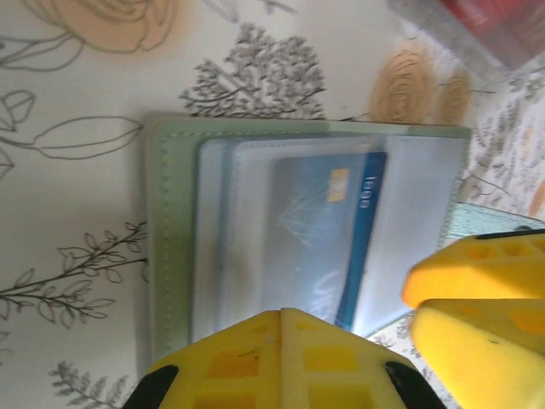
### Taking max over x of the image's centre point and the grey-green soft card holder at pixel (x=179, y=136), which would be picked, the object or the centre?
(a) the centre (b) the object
a

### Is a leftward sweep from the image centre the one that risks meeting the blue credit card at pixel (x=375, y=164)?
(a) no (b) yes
a

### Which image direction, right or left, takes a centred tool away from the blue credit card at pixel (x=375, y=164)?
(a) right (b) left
b

